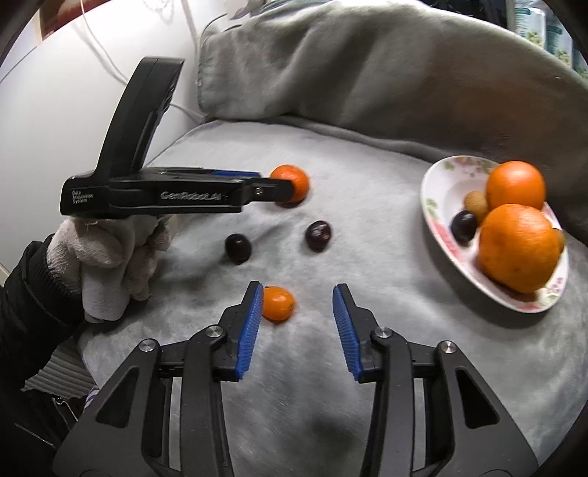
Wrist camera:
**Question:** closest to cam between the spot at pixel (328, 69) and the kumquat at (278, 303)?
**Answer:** kumquat at (278, 303)

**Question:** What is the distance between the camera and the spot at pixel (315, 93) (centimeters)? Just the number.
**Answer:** 27.8

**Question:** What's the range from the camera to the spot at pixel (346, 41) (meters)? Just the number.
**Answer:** 0.189

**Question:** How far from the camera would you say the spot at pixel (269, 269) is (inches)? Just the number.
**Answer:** 7.0

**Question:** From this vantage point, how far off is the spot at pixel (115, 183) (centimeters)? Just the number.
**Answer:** 9.0

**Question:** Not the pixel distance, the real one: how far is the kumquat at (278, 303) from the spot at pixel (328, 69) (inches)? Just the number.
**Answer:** 10.8

